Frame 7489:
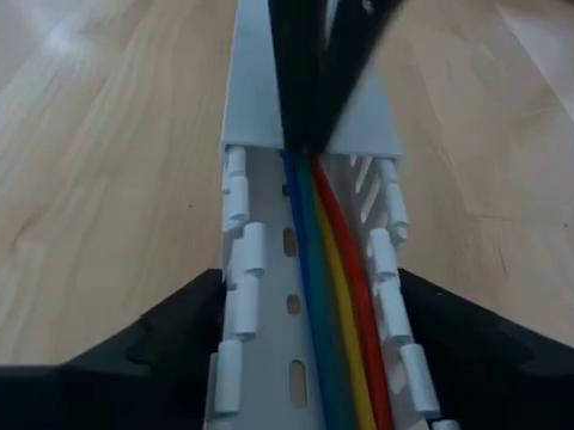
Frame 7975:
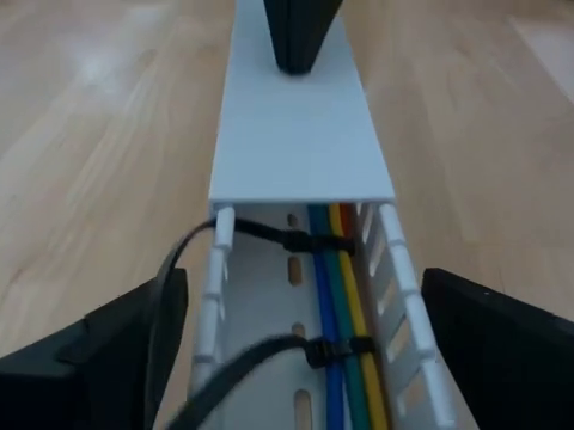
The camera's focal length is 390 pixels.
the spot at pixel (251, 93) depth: 13.2cm
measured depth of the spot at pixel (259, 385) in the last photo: 11.4cm
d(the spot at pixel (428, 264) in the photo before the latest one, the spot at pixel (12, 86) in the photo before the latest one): 20.0cm
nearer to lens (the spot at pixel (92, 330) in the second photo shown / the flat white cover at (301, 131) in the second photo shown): the spot at pixel (92, 330) in the second photo shown
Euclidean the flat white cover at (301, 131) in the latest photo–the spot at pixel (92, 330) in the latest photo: 8.0cm
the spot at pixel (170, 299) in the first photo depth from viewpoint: 8.3cm
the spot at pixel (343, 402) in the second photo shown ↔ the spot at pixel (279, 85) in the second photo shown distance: 10.4cm
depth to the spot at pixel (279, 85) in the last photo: 13.6cm
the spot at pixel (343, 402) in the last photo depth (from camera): 10.9cm
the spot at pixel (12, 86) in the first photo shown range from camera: 17.6cm
